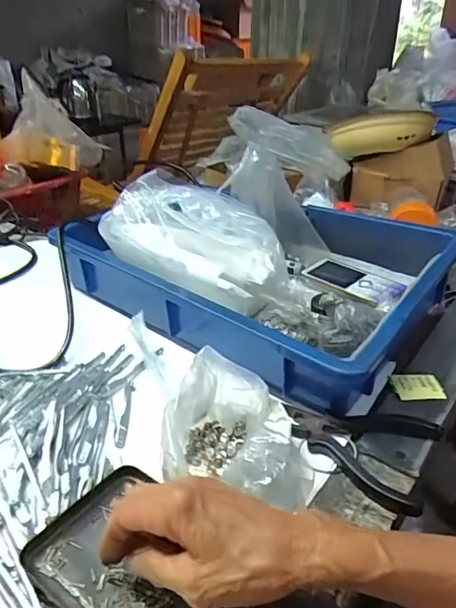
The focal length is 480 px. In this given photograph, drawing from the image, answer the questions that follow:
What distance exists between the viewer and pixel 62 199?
1.17 metres

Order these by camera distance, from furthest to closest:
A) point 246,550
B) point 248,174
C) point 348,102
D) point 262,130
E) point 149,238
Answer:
point 348,102 → point 262,130 → point 248,174 → point 149,238 → point 246,550

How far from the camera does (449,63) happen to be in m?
1.67

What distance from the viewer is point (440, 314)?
58.0cm

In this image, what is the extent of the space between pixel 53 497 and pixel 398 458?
26.6cm

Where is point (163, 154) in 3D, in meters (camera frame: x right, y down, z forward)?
(-0.230, -0.534, 1.735)

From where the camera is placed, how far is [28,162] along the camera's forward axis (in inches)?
42.46

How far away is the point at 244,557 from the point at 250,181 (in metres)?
0.48

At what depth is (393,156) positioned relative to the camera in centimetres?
89.3

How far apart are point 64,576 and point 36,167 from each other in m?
0.98

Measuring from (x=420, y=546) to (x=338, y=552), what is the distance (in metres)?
0.05

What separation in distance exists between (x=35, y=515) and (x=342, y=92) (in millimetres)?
1946

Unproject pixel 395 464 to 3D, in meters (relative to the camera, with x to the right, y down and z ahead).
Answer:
(0.133, 0.128, 0.385)

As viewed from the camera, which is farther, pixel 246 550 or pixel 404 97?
pixel 404 97

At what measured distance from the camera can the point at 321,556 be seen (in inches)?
9.73

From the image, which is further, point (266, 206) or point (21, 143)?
point (21, 143)

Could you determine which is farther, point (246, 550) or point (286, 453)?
point (286, 453)

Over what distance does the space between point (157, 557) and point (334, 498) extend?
0.15 meters

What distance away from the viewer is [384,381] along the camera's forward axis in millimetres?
477

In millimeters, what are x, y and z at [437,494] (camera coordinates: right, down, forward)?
(472, 430, 1090)

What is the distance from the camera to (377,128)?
855 mm

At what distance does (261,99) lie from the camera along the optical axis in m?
2.01

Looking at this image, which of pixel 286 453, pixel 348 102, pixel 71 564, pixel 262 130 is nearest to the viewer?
pixel 71 564
